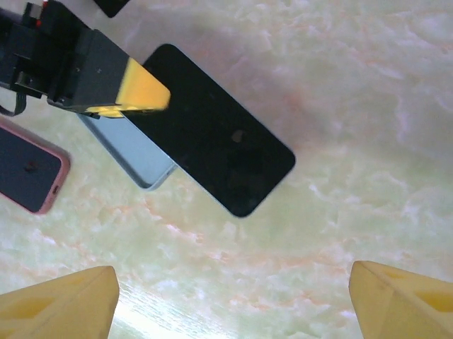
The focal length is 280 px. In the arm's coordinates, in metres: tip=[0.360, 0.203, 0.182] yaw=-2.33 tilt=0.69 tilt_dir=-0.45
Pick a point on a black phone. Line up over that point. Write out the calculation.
Black phone: at (211, 155)
Where the gripper would land: (278, 248)
Offset right in the image ~ -0.042 m
Offset up in the image ~ 0.075 m
Image right, in the arm's axes = (cos(yaw), sin(yaw)) = (cos(-2.33), sin(-2.33)) = (-0.688, -0.725)
Image up, in the arm's axes = (-sin(yaw), cos(yaw)) = (0.725, -0.688)
Move = offset right * image right + offset up * image up = -0.042 * (-0.688, -0.725) + 0.075 * (0.725, -0.688) = (0.083, -0.021) m
New position = tip + move = (0.360, 0.203) + (0.083, -0.021) = (0.443, 0.182) m
Length of the move = sqrt(0.083**2 + (-0.021)**2) = 0.086 m
Lined up before the move (within 0.02 m)? 0.086 >= 0.02, so no
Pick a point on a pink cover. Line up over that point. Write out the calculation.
Pink cover: at (28, 169)
Where the gripper would land: (278, 248)
Offset right in the image ~ -0.285 m
Offset up in the image ~ 0.093 m
Image right, in the arm's axes = (cos(yaw), sin(yaw)) = (cos(-2.33), sin(-2.33)) = (-0.688, -0.725)
Image up, in the arm's axes = (-sin(yaw), cos(yaw)) = (0.725, -0.688)
Move = offset right * image right + offset up * image up = -0.285 * (-0.688, -0.725) + 0.093 * (0.725, -0.688) = (0.264, 0.143) m
New position = tip + move = (0.360, 0.203) + (0.264, 0.143) = (0.624, 0.346) m
Length of the move = sqrt(0.264**2 + 0.143**2) = 0.300 m
Lined up before the move (within 0.02 m)? 0.300 >= 0.02, so no
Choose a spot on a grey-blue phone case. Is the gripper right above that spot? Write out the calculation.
Grey-blue phone case: at (138, 159)
Where the gripper would land: (278, 248)
Offset right in the image ~ -0.145 m
Offset up in the image ~ 0.096 m
Image right, in the arm's axes = (cos(yaw), sin(yaw)) = (cos(-2.33), sin(-2.33)) = (-0.688, -0.725)
Image up, in the arm's axes = (-sin(yaw), cos(yaw)) = (0.725, -0.688)
Move = offset right * image right + offset up * image up = -0.145 * (-0.688, -0.725) + 0.096 * (0.725, -0.688) = (0.169, 0.039) m
New position = tip + move = (0.360, 0.203) + (0.169, 0.039) = (0.529, 0.242) m
Length of the move = sqrt(0.169**2 + 0.039**2) = 0.173 m
Lined up (within 0.02 m)? 0.173 >= 0.02, so no
